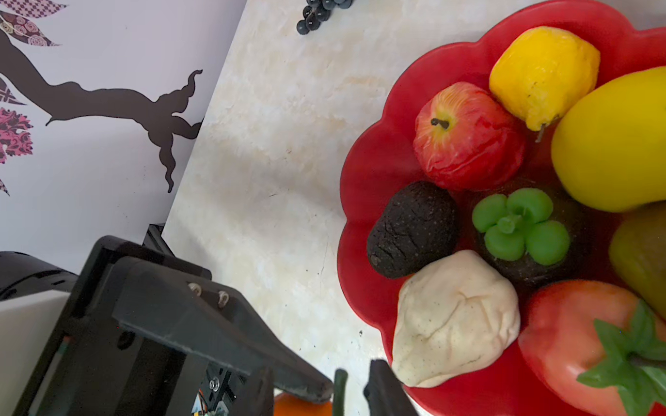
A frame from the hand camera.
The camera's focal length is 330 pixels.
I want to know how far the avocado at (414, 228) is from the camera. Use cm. roughly 22.8 cm
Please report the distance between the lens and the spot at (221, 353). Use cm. roughly 11.1 cm
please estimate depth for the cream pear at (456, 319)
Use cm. roughly 19.6 cm
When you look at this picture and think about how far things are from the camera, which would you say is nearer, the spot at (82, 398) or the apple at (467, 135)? the spot at (82, 398)
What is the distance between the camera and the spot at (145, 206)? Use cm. roughly 67.1 cm
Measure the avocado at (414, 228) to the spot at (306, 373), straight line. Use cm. roughly 13.7 cm
